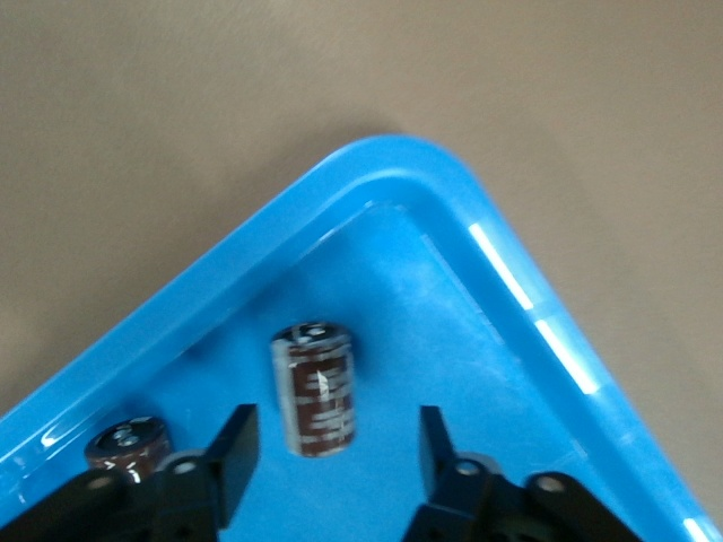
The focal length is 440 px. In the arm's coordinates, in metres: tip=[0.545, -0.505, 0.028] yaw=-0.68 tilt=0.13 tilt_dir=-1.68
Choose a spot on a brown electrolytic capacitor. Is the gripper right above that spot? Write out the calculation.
Brown electrolytic capacitor: at (316, 388)
Spot straight below the gripper: (337, 423)
Error right in the picture ≈ -0.007 m
Error up in the picture ≈ 0.016 m
Picture right, in the arm's axes = (cos(yaw), sin(yaw)) = (cos(-0.68), sin(-0.68)) = (0.778, -0.629)
Picture up, in the arm's axes = (-sin(yaw), cos(yaw)) = (0.629, 0.778)
Move = error right · picture right + error up · picture up = -0.007 · (0.778, -0.629) + 0.016 · (0.629, 0.778) = (0.005, 0.017) m
Target = tip + move = (0.545, -0.505) + (0.005, 0.017) = (0.550, -0.488) m
Distance to move = √(0.005² + 0.017²) = 0.018 m
Lined up (within 0.02 m)? 0.018 < 0.02, so yes
